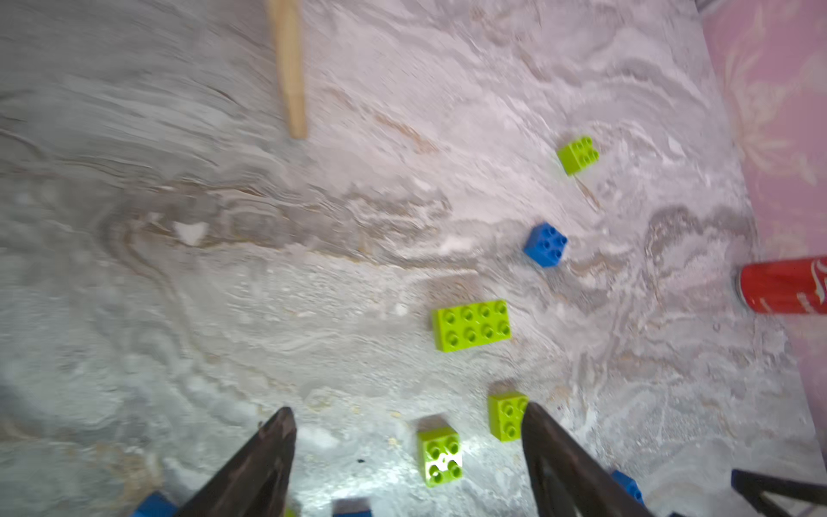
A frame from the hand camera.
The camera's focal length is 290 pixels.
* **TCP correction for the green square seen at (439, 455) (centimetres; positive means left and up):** (-2.3, -15.2)
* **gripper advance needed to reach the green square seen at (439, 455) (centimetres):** 7.7
